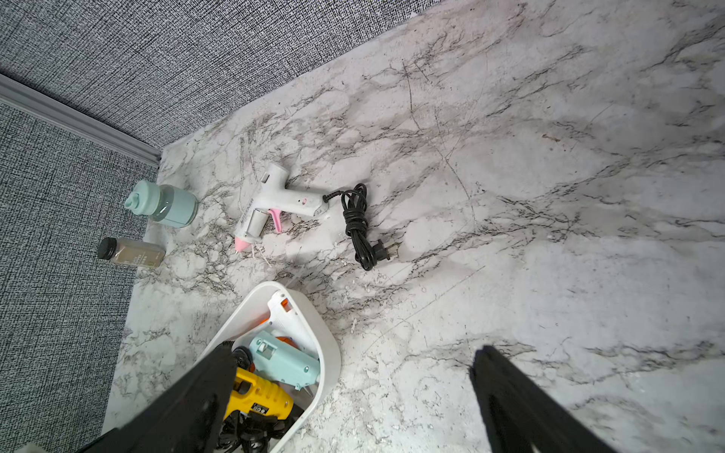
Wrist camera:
### Does the pink trigger seen at [275, 213] appear on the left or right relative to the tool tip?
left

### Please estimate how far the pink trigger seen at [275, 213] lies ahead of the gripper tips along its pointing axis. I need it in centimeters. Number only.
32.7

